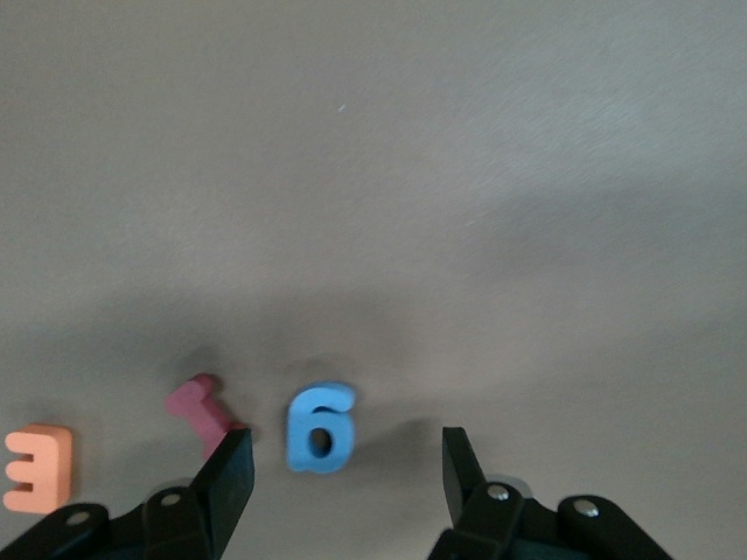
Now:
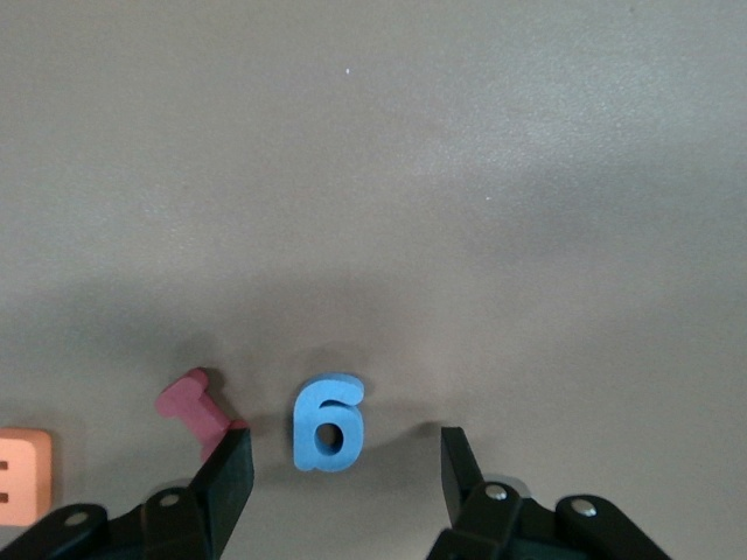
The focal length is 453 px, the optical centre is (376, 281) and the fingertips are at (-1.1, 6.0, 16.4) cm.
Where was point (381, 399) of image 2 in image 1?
[372, 405]
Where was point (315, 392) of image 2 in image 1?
[308, 399]
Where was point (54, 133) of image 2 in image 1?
[82, 162]
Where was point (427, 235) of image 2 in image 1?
[413, 256]
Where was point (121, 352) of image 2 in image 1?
[136, 358]
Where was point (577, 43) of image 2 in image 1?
[551, 83]
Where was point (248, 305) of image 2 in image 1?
[249, 317]
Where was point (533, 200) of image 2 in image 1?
[512, 225]
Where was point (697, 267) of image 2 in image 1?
[671, 288]
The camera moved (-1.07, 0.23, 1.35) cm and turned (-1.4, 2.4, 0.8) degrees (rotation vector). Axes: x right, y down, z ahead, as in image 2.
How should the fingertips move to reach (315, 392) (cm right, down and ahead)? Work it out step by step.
In image 1: (308, 399)
Lens distortion: small
Without the rotation = (308, 399) rotated by (1.4, -2.4, -0.8) degrees = (291, 389)
Shift in x = 291 - 315 = -24 px
Pixels from centre = 291 - 376 = -85 px
Depth = (focal length × move right - pixels from centre × move ahead) / shift = (453 × (-1.07) - (-85) × 1.35) / (-24) = (-484.71 - (-114.75)) / (-24) = -369.96 / (-24) = 15.4 cm
Right of the camera = (x - centre x) × depth / focal length = (315 - 376) × 15.4 / 453 = -2.1 cm
Down from the camera = (y - centre y) × depth / focal length = (392 - 281) × 15.4 / 453 = 3.8 cm
From the fingertips = (right, down, depth) - fingertips = (-2.1, 3.8, 15.4) - (-1.1, 6.0, 16.4) = (-1.0, -2.2, -1.0) cm
Between the fingers? no
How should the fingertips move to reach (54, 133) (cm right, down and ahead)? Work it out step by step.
In image 1: (82, 162)
Lens distortion: small
Without the rotation = (82, 162) rotated by (1.4, -2.4, -0.8) degrees = (50, 151)
Shift in y = 151 - 133 = 18 px
Pixels from centre = 151 - 281 = -130 px
Depth = (focal length × move down - pixels from centre × move ahead) / shift = (453 × 0.23 - (-130) × 1.35) / 18 = (104.19 - (-175.5)) / 18 = 279.69 / 18 = 15.5 cm
Right of the camera ≈ -11.1 cm
Down from the camera ≈ -5.2 cm
From the fingertips = (right, down, depth) - fingertips = (-11.1, -5.2, 15.5) - (-1.1, 6.0, 16.4) = (-10.0, -11.2, -0.9) cm
Between the fingers? no
